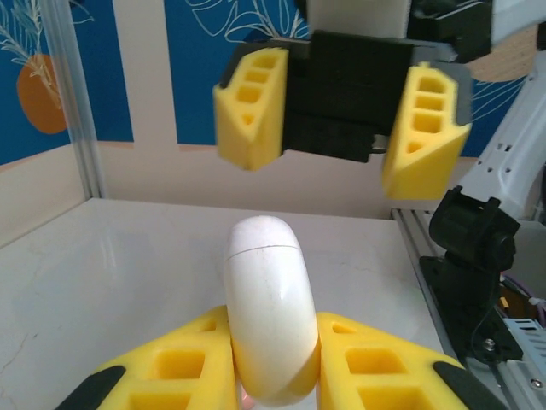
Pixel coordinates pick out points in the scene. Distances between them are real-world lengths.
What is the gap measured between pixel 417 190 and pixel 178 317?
0.379 m

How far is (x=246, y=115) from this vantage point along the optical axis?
138mm

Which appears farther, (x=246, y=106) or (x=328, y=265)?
(x=328, y=265)

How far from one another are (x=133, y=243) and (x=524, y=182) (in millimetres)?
587

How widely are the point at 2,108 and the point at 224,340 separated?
2.468ft

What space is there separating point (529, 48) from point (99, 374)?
70.7cm

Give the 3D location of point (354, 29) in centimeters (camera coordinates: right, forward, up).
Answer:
(4.2, 17.4, 9.2)

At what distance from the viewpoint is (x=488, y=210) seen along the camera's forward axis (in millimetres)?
370

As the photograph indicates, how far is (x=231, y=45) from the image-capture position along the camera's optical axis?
2.224ft

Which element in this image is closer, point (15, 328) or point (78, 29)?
point (15, 328)

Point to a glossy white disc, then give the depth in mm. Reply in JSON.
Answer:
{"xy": [271, 299], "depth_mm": 70}

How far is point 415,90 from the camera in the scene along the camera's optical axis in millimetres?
139

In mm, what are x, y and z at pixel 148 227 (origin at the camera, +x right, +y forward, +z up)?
(-246, 660, -46)

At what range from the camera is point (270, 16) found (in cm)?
64.7

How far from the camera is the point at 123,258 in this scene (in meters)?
0.558

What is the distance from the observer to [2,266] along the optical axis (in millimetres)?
533

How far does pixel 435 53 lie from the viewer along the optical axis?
0.505 feet

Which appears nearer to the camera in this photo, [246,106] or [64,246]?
[246,106]
